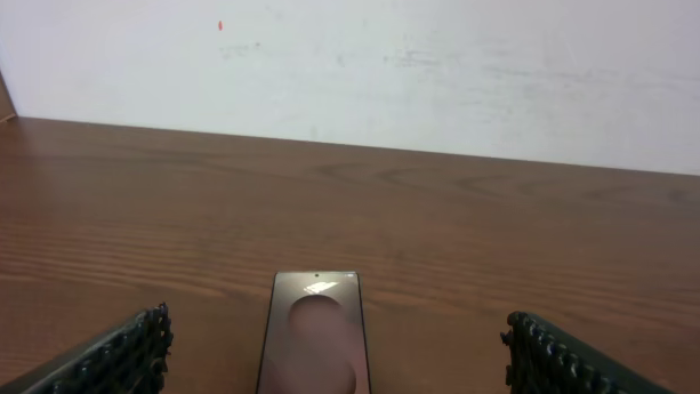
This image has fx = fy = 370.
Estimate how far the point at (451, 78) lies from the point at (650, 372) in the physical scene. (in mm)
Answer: 420mm
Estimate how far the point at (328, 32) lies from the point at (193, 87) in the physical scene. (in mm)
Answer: 220mm
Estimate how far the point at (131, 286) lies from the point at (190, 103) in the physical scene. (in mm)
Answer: 346mm
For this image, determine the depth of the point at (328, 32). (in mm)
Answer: 520mm
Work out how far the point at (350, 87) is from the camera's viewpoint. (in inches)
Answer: 22.0in
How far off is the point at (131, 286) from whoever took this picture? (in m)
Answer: 0.313m
